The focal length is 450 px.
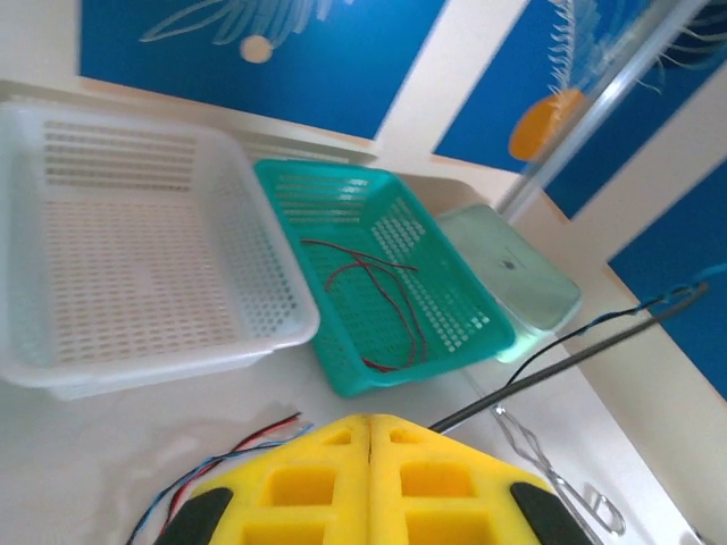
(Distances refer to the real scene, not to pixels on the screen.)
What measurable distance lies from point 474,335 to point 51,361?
48.5 cm

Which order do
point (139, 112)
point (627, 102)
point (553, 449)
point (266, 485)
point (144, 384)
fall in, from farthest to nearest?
point (627, 102)
point (553, 449)
point (139, 112)
point (144, 384)
point (266, 485)

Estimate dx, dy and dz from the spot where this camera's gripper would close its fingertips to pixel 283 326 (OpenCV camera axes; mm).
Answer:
(-87, 23, 377)

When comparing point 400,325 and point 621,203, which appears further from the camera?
point 621,203

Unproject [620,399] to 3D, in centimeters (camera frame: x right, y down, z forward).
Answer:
(46.0, 22.8, 79.4)

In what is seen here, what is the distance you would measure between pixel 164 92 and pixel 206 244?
0.651 ft

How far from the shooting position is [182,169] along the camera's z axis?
60.2 centimetres

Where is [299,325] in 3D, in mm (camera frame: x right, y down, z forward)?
(-65, 53, 446)

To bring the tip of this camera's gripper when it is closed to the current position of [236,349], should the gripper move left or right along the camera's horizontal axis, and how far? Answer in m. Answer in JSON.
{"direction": "left", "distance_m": 0.111}

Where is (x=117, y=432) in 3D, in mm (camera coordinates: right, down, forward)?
(-221, 143, 396)

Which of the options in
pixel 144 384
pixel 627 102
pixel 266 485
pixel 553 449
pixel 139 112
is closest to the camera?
pixel 266 485

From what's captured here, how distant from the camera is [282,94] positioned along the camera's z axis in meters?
0.62

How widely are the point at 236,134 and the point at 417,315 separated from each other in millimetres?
374

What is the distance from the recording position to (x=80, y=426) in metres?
0.39

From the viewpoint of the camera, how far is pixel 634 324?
782 mm

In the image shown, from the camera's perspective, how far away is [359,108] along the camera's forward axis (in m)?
0.68

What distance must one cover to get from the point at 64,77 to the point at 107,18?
0.09 metres

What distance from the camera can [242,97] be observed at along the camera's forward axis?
1.977 feet

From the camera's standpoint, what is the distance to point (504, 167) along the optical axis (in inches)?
35.84

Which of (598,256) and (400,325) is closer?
(400,325)

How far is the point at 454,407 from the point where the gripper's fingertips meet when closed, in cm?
53.3

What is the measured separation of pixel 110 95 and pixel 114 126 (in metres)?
0.04

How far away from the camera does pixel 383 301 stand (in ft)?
2.19

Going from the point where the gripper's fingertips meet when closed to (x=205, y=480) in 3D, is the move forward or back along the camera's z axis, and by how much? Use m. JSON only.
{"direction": "forward", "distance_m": 0.306}

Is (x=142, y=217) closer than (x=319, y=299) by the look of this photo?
No

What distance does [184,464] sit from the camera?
0.40 metres

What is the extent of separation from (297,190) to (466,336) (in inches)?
12.58
